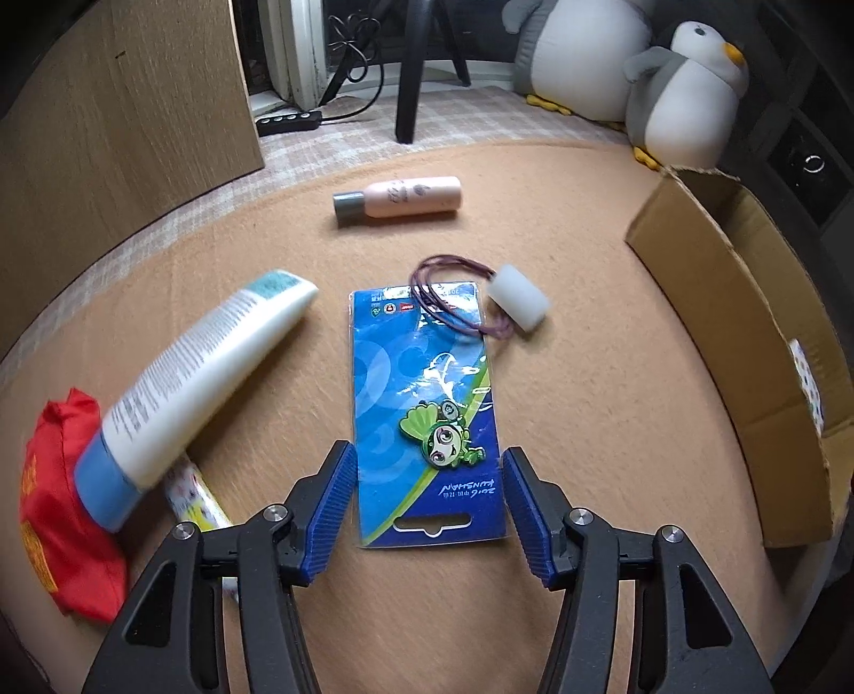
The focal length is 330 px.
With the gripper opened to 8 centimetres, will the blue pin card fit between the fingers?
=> yes
